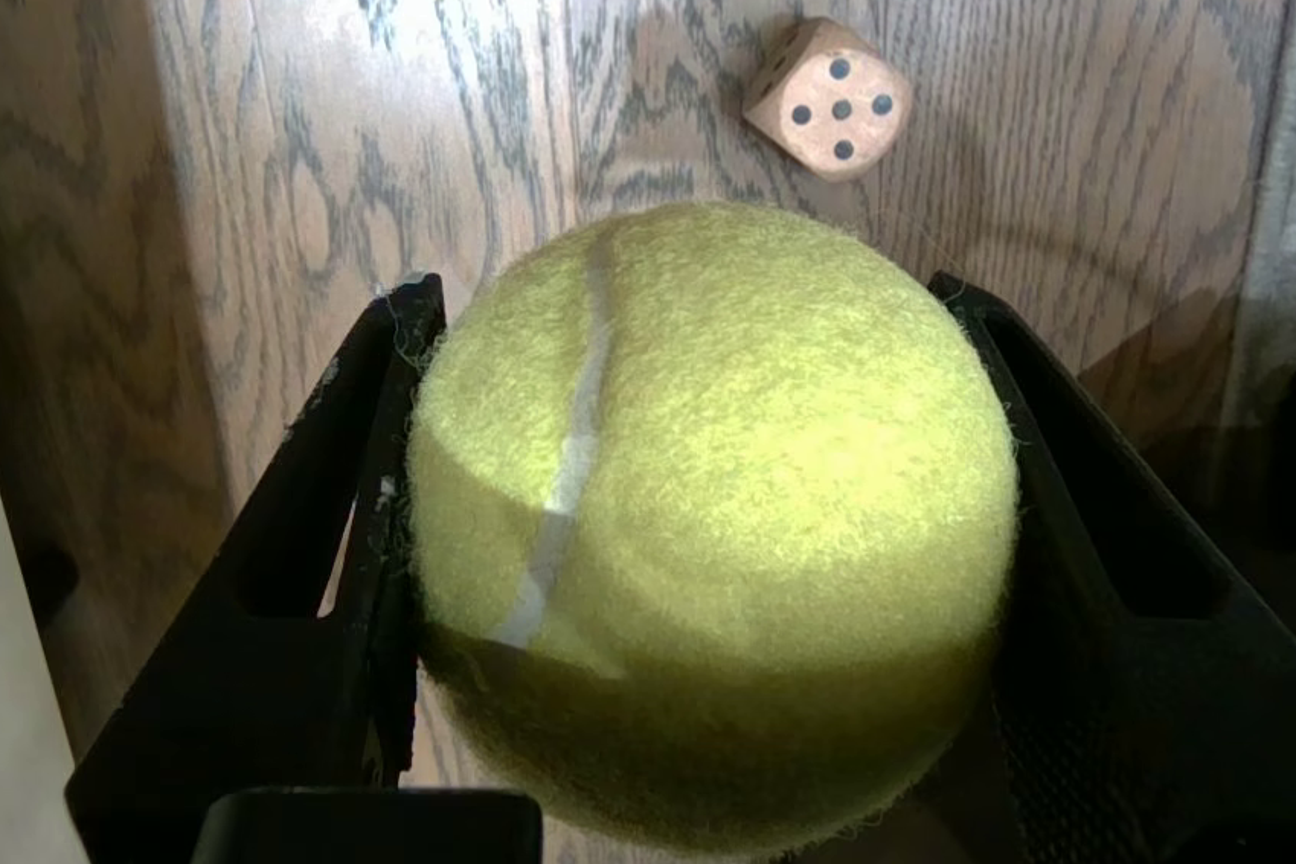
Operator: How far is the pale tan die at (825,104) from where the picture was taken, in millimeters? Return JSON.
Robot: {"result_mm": 370}
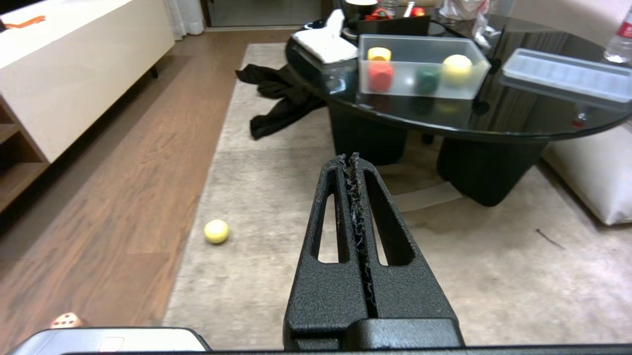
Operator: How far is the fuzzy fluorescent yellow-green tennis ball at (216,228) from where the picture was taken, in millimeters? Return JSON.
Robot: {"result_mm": 896}
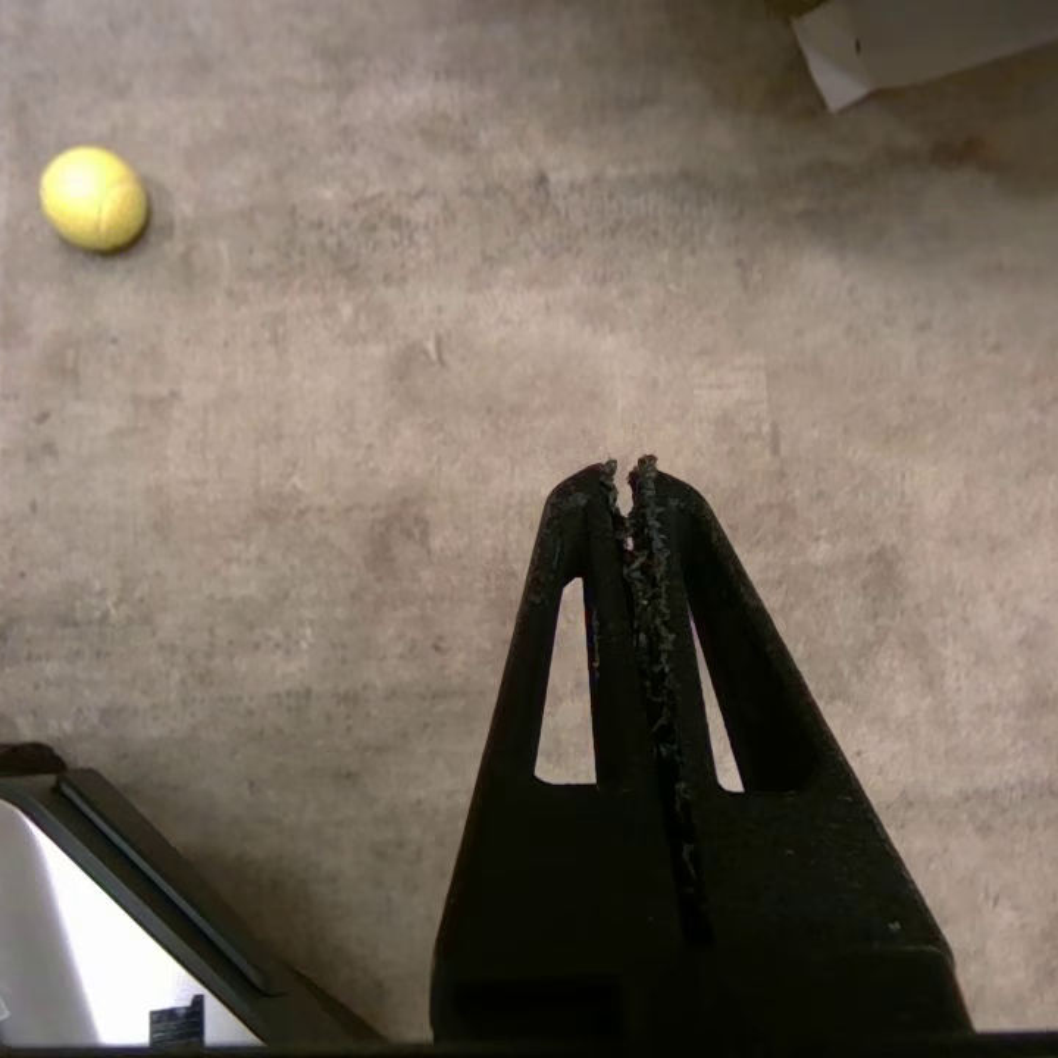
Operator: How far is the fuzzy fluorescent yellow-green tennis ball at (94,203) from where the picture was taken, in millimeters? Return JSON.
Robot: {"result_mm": 617}
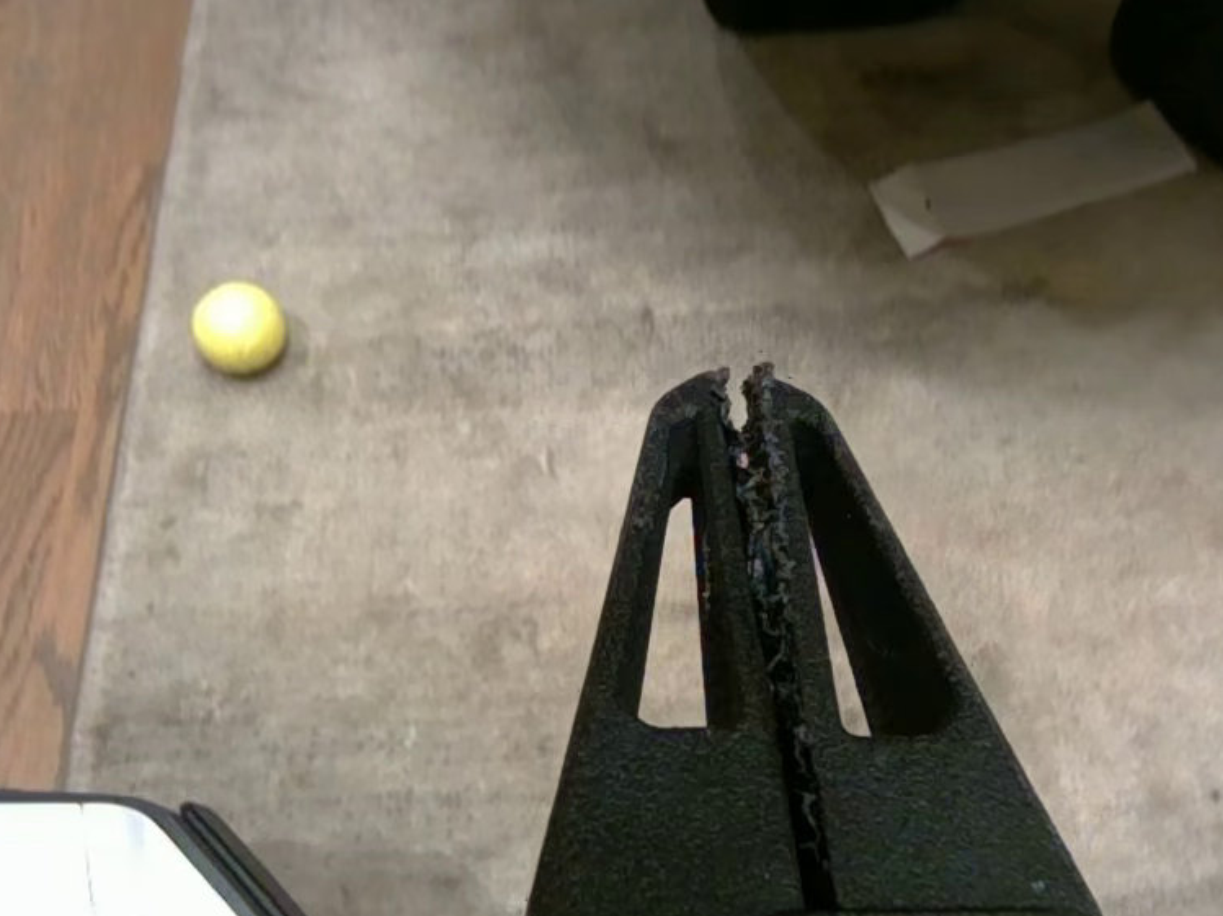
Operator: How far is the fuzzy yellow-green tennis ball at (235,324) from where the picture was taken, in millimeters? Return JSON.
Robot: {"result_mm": 760}
